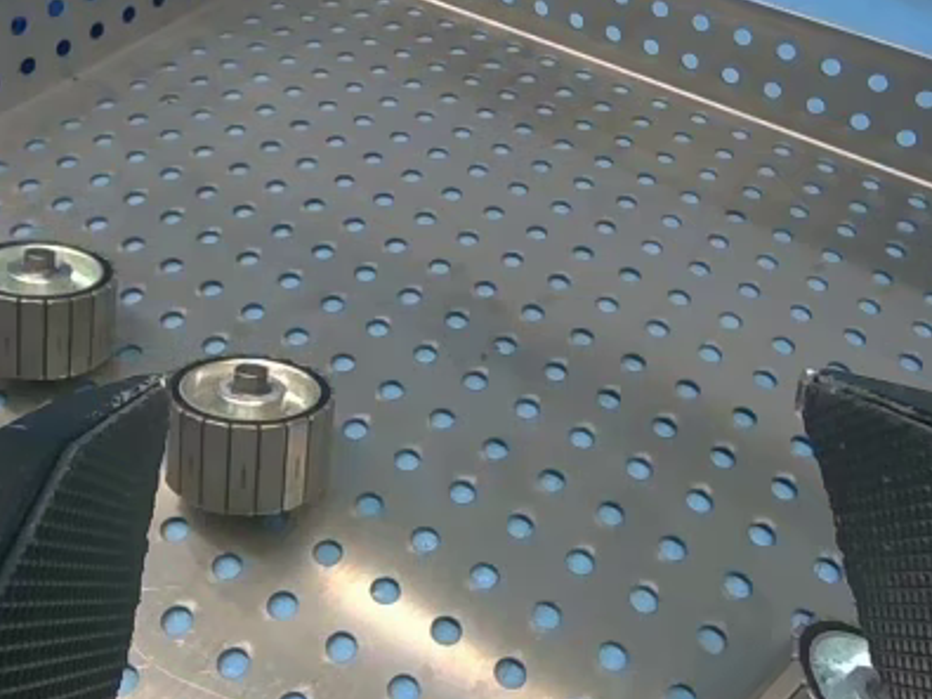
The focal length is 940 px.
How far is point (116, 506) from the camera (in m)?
0.086
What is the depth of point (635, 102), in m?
0.371
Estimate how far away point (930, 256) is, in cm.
31.2
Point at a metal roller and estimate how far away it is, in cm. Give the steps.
Pixel: (248, 419)
Opposite edges: (250, 357), (250, 513)
Size in pixels = 513 - 357 = 156 px
True size ≈ 3.6 cm
Depth = focal length · true size / size in pixels = 940 · 3.6 / 156 = 21.7 cm
